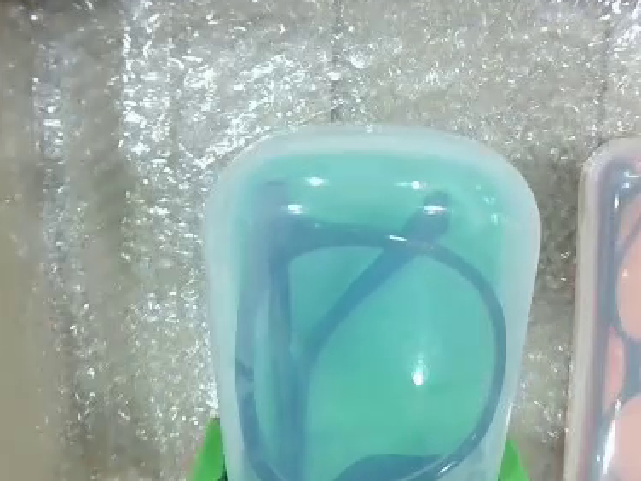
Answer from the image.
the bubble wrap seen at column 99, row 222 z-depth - 25 cm
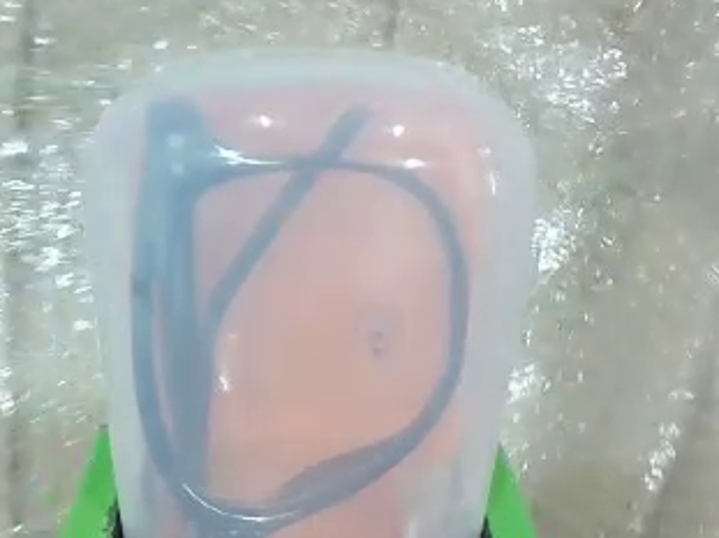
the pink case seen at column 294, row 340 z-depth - 11 cm
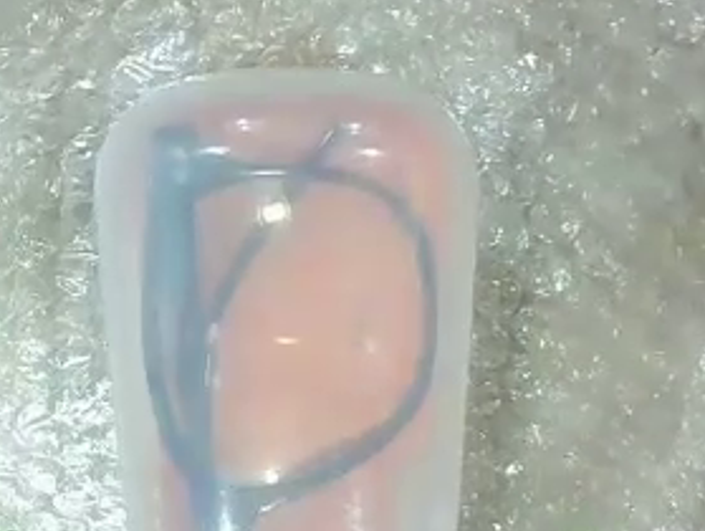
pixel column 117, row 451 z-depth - 18 cm
